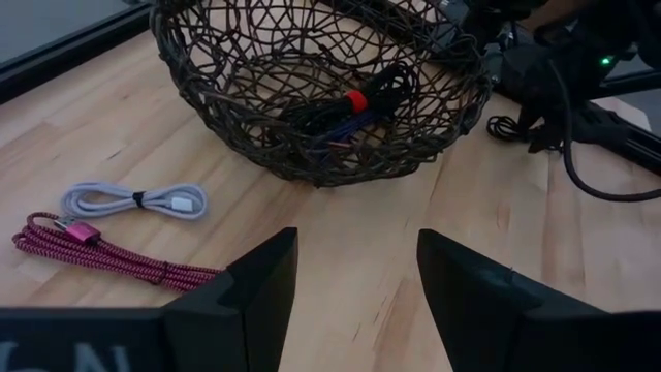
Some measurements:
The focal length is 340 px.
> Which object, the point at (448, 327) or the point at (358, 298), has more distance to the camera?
The point at (358, 298)
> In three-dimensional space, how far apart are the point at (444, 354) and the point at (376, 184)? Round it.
Approx. 17 cm
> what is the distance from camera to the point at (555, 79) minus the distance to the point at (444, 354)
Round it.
Approx. 9 cm
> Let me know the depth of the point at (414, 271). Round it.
Approx. 31 cm
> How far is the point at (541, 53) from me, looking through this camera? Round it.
Approx. 38 cm
